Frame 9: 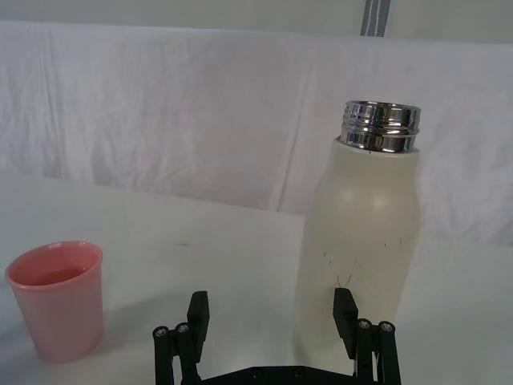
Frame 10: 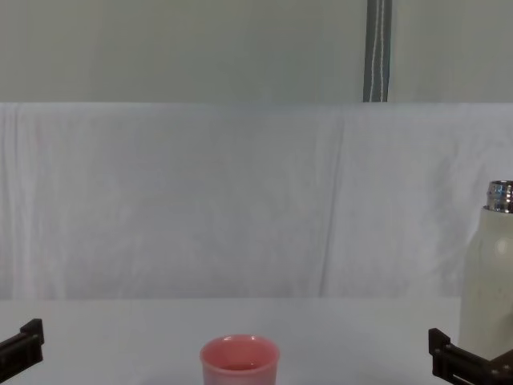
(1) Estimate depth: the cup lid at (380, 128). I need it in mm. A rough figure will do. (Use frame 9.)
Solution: ~153 mm.
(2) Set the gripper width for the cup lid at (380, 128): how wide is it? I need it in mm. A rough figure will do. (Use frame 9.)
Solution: ~24 mm.
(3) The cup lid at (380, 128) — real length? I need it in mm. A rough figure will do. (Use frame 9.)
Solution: ~37 mm.
